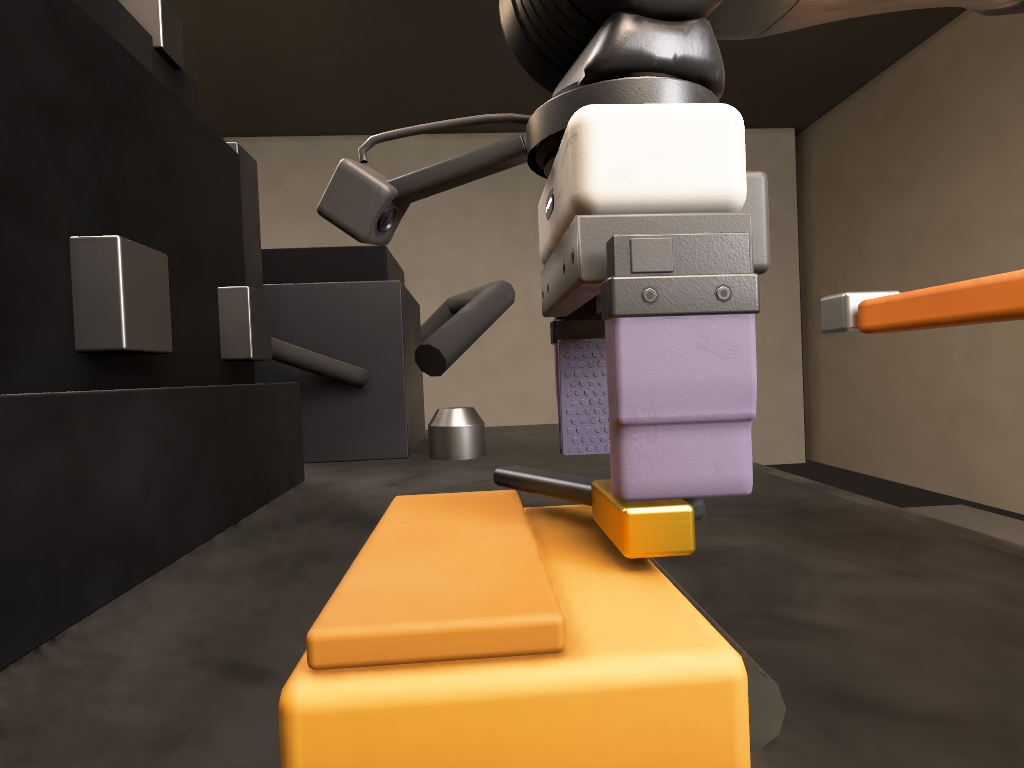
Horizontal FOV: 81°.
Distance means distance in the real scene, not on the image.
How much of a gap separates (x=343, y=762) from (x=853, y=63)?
5.527 meters

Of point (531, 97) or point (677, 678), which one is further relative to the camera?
point (531, 97)

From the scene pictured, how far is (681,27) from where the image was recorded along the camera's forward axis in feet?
0.638

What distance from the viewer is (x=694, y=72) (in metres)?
0.198

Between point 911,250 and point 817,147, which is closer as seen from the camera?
point 911,250

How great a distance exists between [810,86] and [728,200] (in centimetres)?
559.0

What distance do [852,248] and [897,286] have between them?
0.645 m

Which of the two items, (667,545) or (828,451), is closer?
(667,545)

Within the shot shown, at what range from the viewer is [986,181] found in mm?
3682

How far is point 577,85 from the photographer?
0.660 ft

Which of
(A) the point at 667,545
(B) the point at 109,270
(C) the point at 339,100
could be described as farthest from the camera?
(C) the point at 339,100

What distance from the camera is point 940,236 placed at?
13.316ft

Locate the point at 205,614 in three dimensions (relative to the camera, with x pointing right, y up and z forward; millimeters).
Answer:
(-134, -101, 265)

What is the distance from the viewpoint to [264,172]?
5.276 metres

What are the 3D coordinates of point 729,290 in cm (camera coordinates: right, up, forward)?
(5.8, 2.5, 16.1)

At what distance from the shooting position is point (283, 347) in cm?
68.0

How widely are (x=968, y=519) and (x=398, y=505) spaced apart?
4.269 metres

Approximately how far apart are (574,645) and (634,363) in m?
0.073

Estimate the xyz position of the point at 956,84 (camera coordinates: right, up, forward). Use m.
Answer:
(2.850, 1.921, 3.874)

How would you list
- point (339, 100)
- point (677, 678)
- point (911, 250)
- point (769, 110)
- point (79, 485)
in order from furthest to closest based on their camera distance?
1. point (769, 110)
2. point (339, 100)
3. point (911, 250)
4. point (79, 485)
5. point (677, 678)

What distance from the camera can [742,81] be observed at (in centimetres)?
461.1

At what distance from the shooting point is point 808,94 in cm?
488.3

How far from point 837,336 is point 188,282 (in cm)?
571.4
